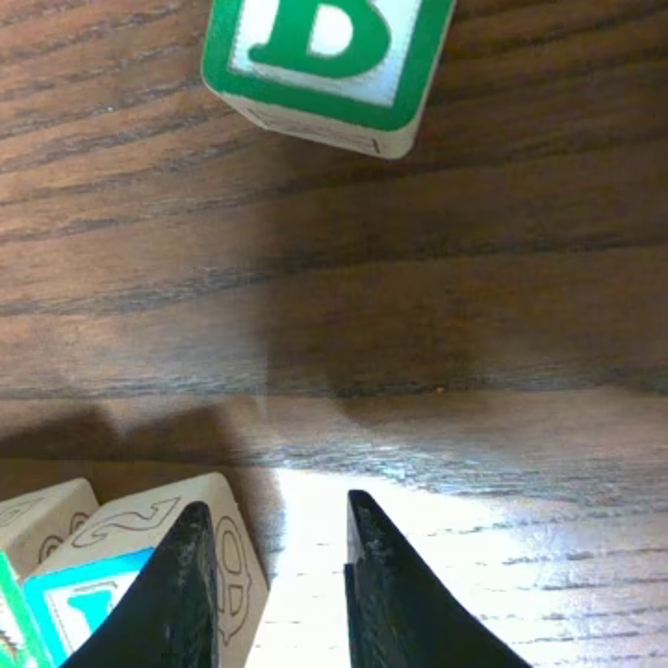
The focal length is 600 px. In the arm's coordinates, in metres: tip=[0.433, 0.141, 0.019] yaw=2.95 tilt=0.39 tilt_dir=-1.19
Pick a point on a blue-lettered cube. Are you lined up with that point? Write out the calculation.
Blue-lettered cube: pixel (75, 587)
Where the gripper would land: (290, 491)
Offset right in the image: about -0.031 m
Offset up in the image: about -0.009 m
Image right, in the arm's axes = (cos(yaw), sin(yaw)) = (cos(2.95), sin(2.95)) = (-0.982, 0.190)
Image up, in the arm's axes = (-sin(yaw), cos(yaw)) = (-0.190, -0.982)
Move = offset right * image right + offset up * image up = -0.031 * (-0.982, 0.190) + (-0.009) * (-0.190, -0.982) = (0.032, 0.003) m
New position = tip + move = (0.433, 0.141) + (0.032, 0.003) = (0.465, 0.144) m
Length of the move = sqrt(0.032^2 + 0.003^2) = 0.032 m
Lined up (within 0.02 m)? 0.032 >= 0.02, so no
